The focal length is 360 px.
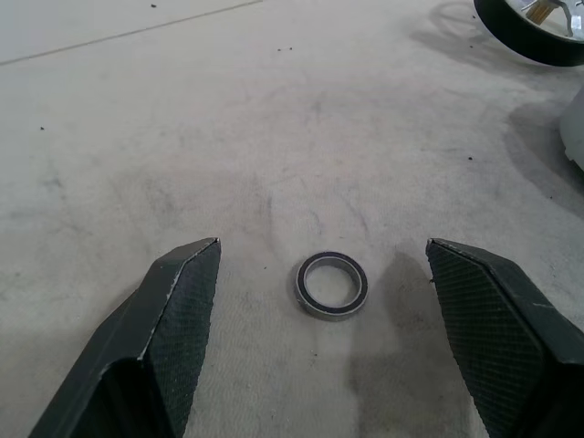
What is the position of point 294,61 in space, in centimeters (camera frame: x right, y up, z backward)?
(0.1, 7.8, -17.6)

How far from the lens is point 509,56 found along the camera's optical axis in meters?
0.19

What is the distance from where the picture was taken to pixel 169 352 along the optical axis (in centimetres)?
6.6

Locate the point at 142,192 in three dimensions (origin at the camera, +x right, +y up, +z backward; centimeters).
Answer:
(-4.9, 0.9, -11.9)

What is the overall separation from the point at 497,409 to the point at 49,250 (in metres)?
0.12

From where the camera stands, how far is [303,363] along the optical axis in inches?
3.53

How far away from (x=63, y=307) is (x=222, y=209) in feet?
0.17

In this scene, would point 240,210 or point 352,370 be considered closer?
point 352,370

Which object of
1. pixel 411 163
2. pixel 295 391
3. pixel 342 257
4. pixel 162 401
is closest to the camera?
pixel 162 401

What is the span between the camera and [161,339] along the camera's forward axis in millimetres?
64

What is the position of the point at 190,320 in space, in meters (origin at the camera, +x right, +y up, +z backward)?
(-0.023, -0.022, -0.081)

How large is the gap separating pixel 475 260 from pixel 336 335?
0.04 m

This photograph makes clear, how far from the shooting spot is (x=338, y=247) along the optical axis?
11.1cm

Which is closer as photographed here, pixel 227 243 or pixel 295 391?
pixel 295 391

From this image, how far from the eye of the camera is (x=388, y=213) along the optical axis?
121 mm

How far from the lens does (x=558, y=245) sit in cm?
11.6

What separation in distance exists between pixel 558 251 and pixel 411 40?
13.8 centimetres

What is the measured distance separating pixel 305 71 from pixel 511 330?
0.14 meters

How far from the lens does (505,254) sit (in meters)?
0.11

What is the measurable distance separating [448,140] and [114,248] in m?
0.13

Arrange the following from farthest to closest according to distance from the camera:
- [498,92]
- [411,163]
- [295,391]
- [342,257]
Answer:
1. [498,92]
2. [411,163]
3. [342,257]
4. [295,391]

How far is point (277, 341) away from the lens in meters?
0.09

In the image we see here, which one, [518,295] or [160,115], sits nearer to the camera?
[518,295]
